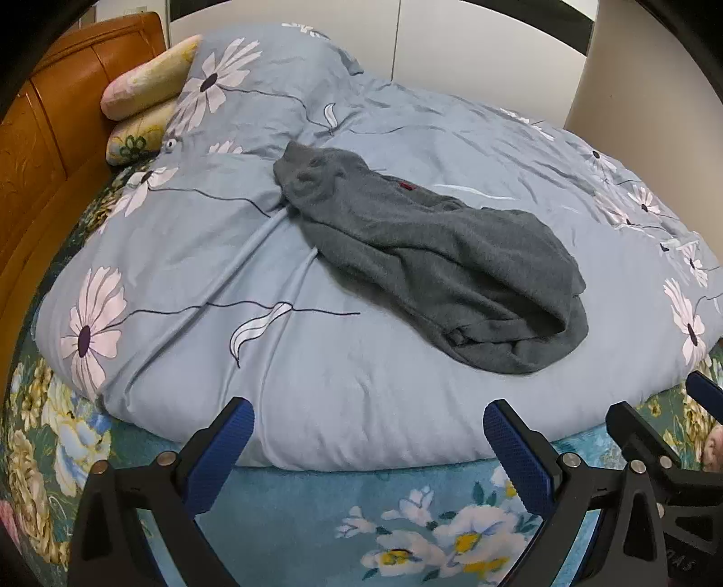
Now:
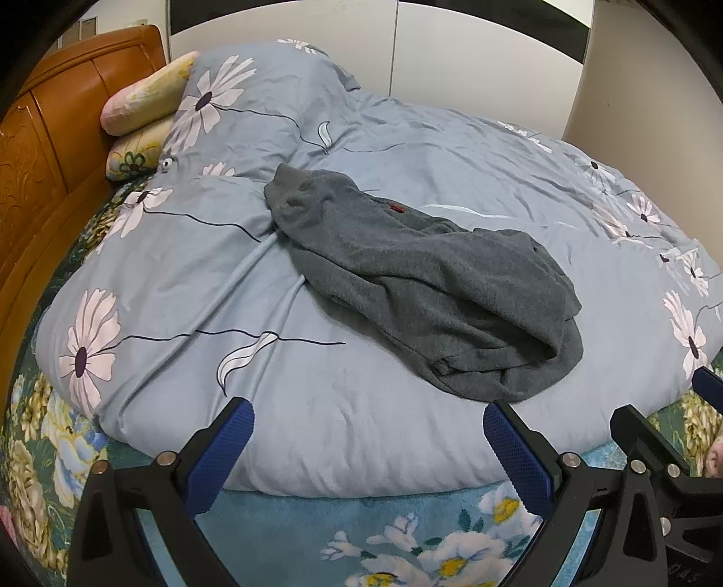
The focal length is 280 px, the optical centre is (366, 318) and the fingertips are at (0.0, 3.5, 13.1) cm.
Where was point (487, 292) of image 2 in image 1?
[500, 264]
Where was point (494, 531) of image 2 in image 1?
[506, 505]
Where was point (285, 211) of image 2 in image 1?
[296, 186]
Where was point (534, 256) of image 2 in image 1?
[543, 234]
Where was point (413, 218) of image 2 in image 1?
[422, 195]
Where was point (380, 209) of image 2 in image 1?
[390, 186]
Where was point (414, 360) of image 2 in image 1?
[429, 330]
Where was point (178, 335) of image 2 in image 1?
[188, 307]
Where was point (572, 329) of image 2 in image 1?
[578, 306]
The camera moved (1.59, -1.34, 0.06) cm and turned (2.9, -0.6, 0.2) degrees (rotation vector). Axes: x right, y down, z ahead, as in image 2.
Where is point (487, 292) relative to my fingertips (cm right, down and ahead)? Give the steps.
In image 1: (500, 264)
Lens distortion: too large to triangulate
Depth by eye ≈ 21.2 cm
Right of the camera ≈ 9.8 cm
Down from the camera ≈ -2.2 cm
From the fingertips = (right, down, depth) - fingertips = (9.8, -2.2, 21.2) - (0.0, 3.5, 13.1) = (9.8, -5.7, 8.1) cm
Between the fingers? no
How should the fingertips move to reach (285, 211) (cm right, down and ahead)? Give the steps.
In image 1: (296, 186)
Lens distortion: large, but it mostly cancels out here
Corrected for the turn = (296, 186) rotated by (-2.9, 0.6, -0.2) degrees = (300, 203)
Parallax in x = 300 - 285 = 15 px
Pixels from centre = 300 - 366 = -66 px
Depth = (focal length · move right - pixels from centre · move ahead) / parallax = (280 · 1.59 - (-66) · 0.06) / 15 = (445.2 - (-3.96)) / 15 = 449.16 / 15 = 29.9 cm
Right of the camera ≈ -9.4 cm
Down from the camera ≈ -12.4 cm
From the fingertips = (right, down, depth) - fingertips = (-9.4, -12.4, 29.9) - (0.0, 3.5, 13.1) = (-9.4, -15.9, 16.8) cm
Between the fingers? no
